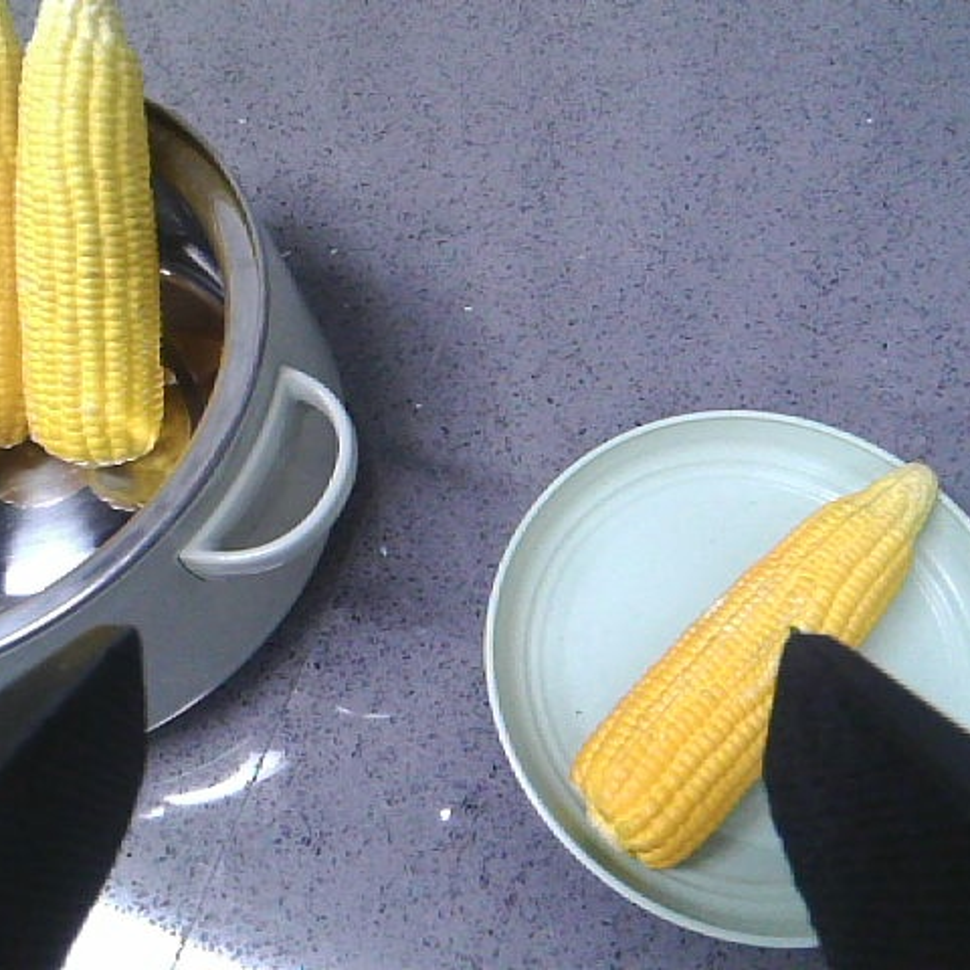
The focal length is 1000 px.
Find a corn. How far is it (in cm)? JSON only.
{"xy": [671, 762], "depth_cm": 33.4}
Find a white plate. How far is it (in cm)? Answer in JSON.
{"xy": [649, 526], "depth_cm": 41.1}
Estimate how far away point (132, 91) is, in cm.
34.3
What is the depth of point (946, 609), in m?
0.379
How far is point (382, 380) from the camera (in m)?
0.468
